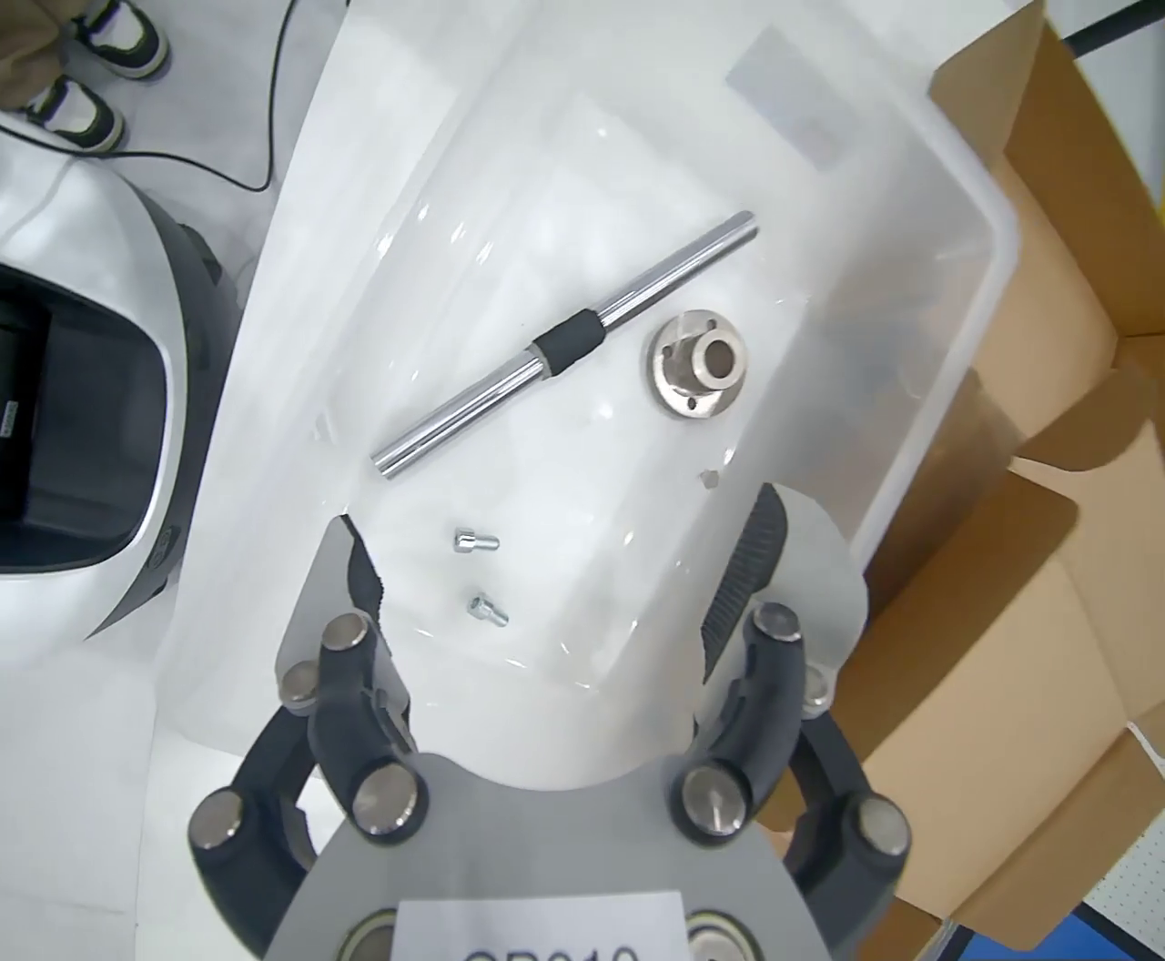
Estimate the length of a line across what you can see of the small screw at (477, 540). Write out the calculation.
Actual span: about 2.2 cm
Endpoints: (453, 540), (499, 540)
Span in pixels = 499 - 453 = 46 px
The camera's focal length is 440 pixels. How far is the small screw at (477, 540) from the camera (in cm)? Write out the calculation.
Depth = focal length * actual span / span in pixels = 440 * 2.2 / 46 = 21.0 cm
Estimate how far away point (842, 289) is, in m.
0.224
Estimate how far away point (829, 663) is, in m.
0.075
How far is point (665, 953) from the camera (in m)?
0.041
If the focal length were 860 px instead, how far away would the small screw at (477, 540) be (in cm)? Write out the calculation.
Depth = focal length * actual span / span in pixels = 860 * 2.2 / 46 = 41.1 cm
